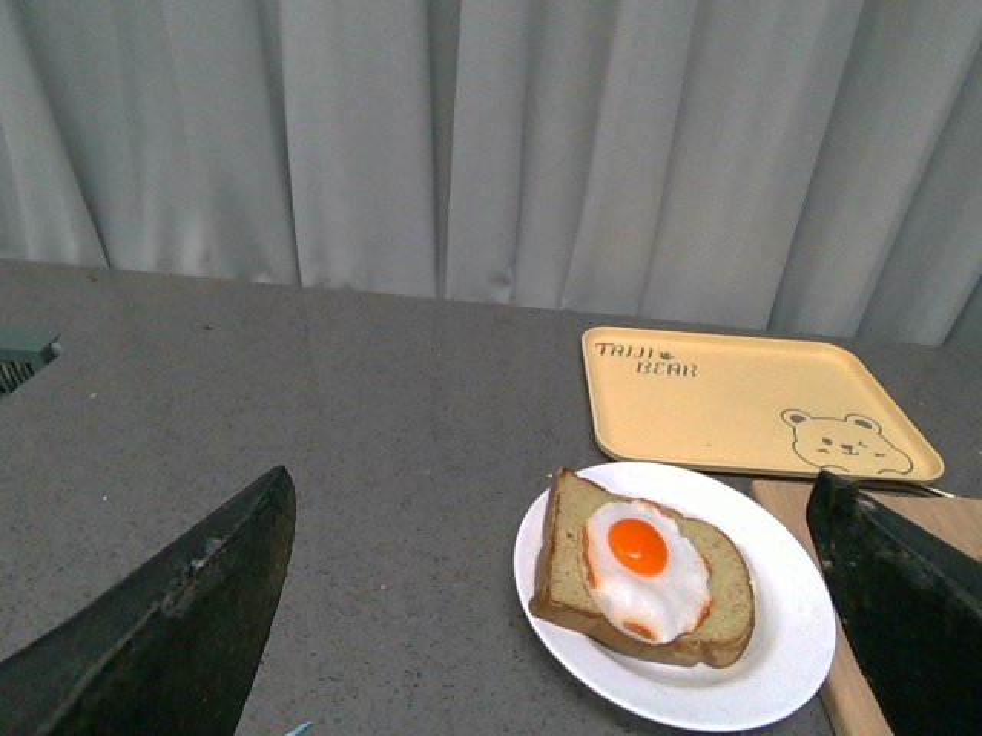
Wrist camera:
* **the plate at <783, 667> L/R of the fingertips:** Right
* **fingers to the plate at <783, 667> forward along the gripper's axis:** 14 centimeters
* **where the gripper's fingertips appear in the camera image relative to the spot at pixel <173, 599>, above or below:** Above
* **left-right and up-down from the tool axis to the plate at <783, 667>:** 16 centimeters right and 26 centimeters down
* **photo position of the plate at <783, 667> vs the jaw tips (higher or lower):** Lower
